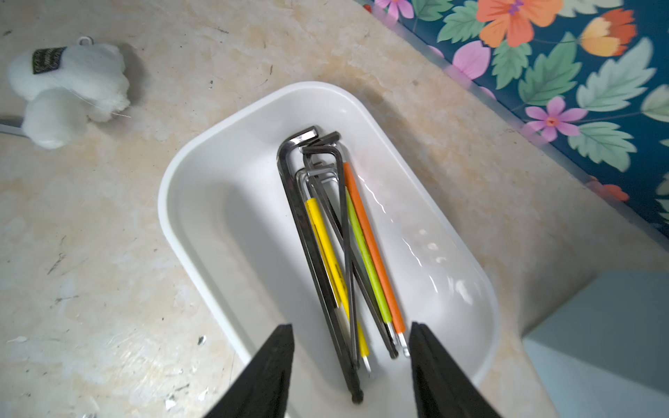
offset from gripper axis to the thin dark hex key at column 303, row 138 = Left 3.9 centimetres, up 4.0 centimetres
the thin dark hex key at column 303, row 138 forward distance from tips along the gripper's axis = 16.9 centimetres
